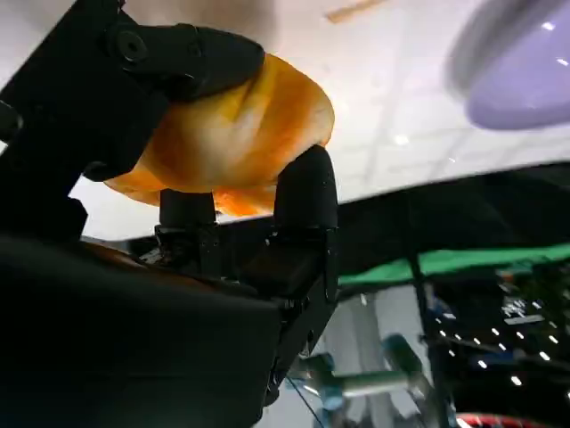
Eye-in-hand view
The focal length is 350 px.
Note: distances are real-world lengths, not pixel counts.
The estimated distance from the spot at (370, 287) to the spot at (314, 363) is 32.8cm.
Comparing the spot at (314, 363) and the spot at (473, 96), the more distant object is the spot at (314, 363).
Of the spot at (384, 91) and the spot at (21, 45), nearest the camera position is the spot at (21, 45).
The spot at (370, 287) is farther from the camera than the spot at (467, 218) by 33.1cm.
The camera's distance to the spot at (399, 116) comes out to 28.8cm.
